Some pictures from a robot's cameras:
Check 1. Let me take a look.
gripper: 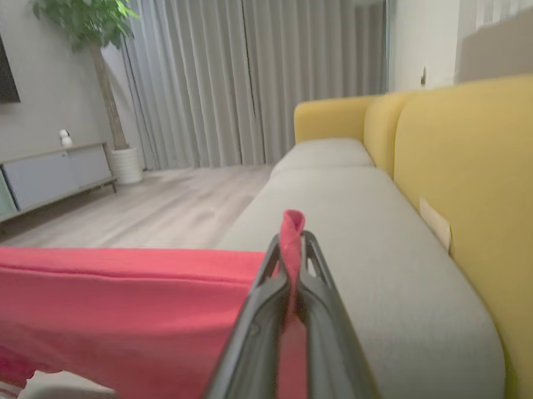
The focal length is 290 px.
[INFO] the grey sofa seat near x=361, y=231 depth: 0.7 m
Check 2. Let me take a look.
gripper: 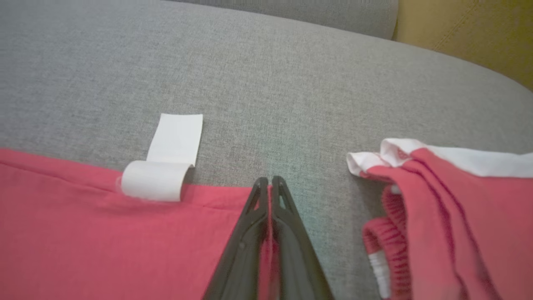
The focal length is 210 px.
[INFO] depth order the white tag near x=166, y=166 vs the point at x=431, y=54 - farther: the point at x=431, y=54
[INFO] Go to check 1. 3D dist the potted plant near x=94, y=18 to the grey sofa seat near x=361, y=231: 3.2 m
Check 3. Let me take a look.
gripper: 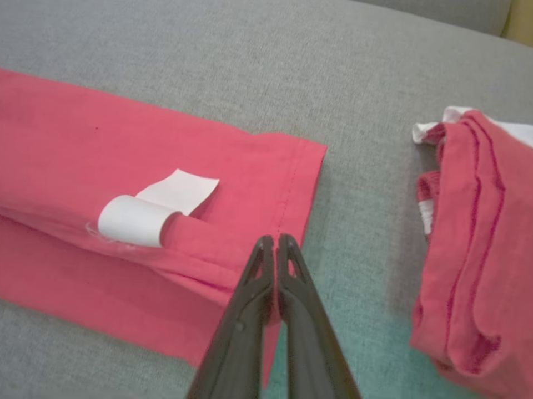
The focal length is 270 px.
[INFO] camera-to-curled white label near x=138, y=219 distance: 0.1 m
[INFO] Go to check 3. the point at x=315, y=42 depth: 0.2 m
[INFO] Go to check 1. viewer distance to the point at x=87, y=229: 2.0 m
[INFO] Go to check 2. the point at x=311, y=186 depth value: 0.1 m
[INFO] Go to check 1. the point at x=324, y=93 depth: 3.4 m
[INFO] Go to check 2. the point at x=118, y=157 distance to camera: 0.1 m
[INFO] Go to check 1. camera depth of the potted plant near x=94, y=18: 2.8 m
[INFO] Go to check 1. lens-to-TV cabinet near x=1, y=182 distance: 1.9 m
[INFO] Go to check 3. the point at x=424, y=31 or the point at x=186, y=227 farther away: the point at x=424, y=31
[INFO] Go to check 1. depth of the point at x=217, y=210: 2.1 m
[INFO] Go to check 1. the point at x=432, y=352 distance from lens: 0.4 m
